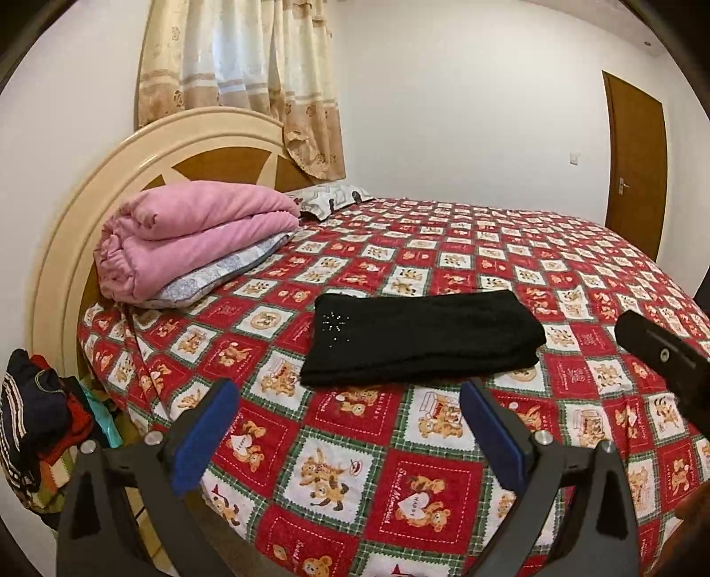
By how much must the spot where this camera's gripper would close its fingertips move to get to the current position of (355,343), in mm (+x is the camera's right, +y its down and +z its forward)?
(10, 15, 202)

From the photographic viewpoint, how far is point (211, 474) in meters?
0.219

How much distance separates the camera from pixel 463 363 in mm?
286

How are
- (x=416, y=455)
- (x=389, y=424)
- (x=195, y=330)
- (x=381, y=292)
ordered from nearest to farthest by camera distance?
(x=416, y=455) < (x=389, y=424) < (x=195, y=330) < (x=381, y=292)

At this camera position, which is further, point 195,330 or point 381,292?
point 381,292

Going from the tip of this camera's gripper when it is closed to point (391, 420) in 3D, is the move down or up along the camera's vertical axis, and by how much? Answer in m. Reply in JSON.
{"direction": "down", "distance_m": 0.088}

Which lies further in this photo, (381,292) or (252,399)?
(381,292)

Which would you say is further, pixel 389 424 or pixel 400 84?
pixel 400 84

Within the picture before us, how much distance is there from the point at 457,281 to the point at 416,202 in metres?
1.005

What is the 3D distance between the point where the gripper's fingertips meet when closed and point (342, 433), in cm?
16.1

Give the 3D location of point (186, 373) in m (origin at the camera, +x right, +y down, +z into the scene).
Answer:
(-0.237, 0.103, 0.341)

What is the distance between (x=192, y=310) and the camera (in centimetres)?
48.5

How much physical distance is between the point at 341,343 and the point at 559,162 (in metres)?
2.471

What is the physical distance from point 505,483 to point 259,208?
0.736 meters

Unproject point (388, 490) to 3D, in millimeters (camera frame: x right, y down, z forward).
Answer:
(37, 170, 202)

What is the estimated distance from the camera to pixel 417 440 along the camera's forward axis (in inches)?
9.40

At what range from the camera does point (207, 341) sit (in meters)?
0.396

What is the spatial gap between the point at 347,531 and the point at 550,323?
0.445 meters

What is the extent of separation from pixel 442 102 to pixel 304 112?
1146mm

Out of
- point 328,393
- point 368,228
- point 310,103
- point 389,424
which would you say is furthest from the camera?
point 310,103

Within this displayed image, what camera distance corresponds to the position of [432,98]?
1630mm

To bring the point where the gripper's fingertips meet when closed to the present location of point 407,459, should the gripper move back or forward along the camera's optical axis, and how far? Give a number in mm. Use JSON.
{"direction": "forward", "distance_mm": 95}

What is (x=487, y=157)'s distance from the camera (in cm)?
173.8

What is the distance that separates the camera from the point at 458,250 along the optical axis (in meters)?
0.666

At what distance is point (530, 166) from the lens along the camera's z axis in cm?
164.0

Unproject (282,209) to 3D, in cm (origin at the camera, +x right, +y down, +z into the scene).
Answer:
(-19.1, -28.0, 76.2)

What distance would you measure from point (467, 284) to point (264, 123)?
1179mm
